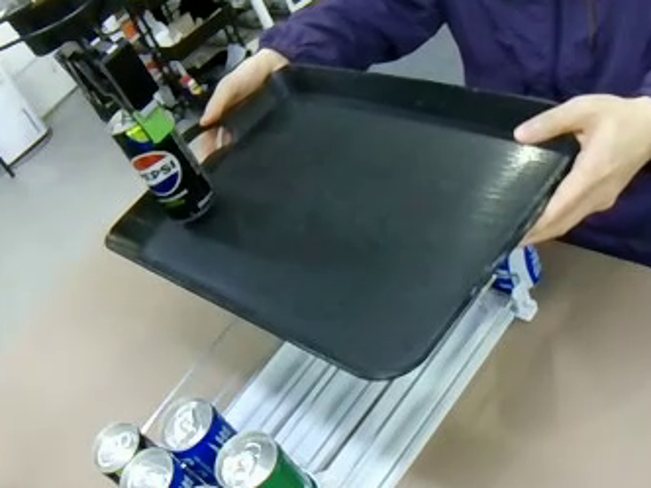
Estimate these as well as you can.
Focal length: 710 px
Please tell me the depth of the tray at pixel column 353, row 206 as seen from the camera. About 57.5 centimetres.
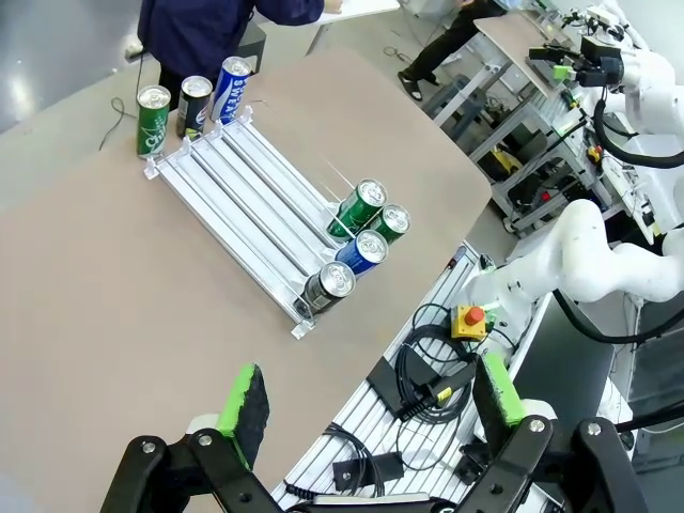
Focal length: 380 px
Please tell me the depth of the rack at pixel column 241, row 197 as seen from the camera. About 64.2 centimetres.
